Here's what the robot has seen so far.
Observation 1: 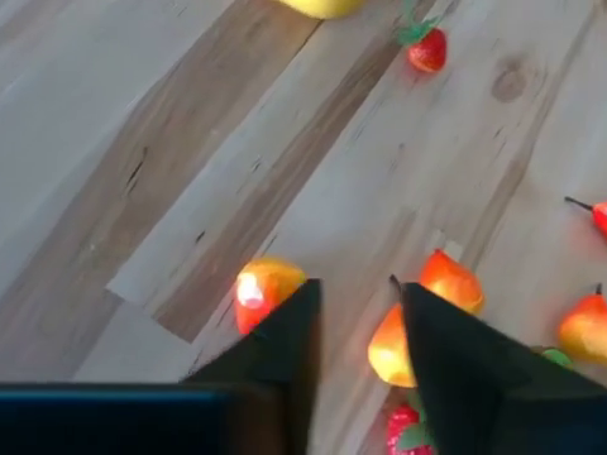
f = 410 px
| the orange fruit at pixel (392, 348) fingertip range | 7.1 cm |
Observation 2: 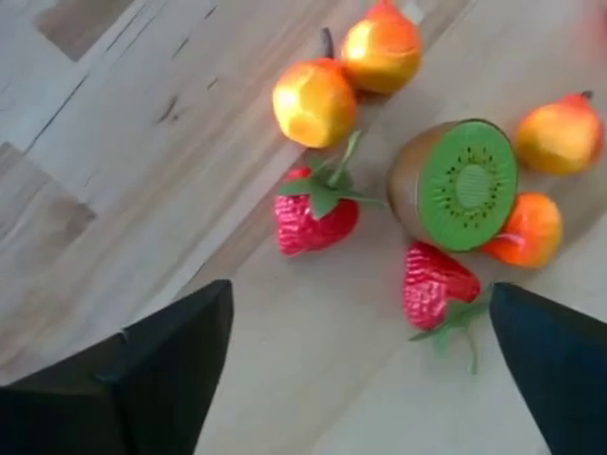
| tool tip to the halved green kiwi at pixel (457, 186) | 6.1 cm |
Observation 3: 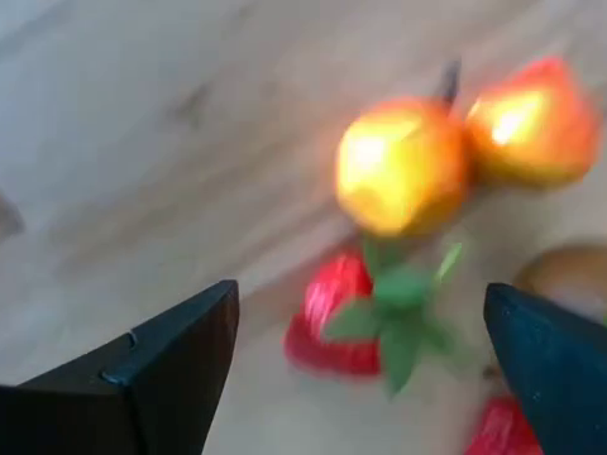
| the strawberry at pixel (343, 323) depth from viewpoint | 9.4 cm |
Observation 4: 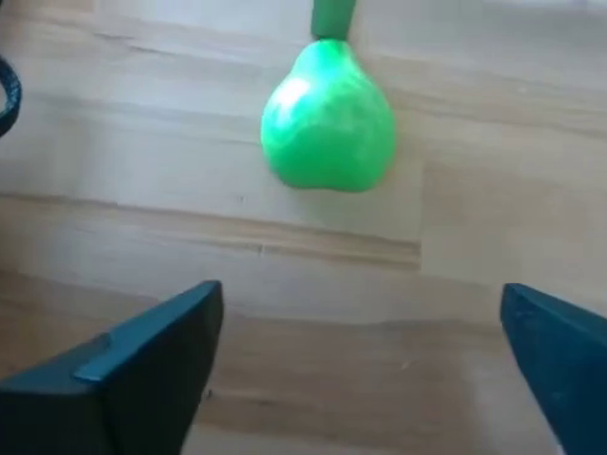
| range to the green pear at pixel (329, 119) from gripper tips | 5.8 cm |
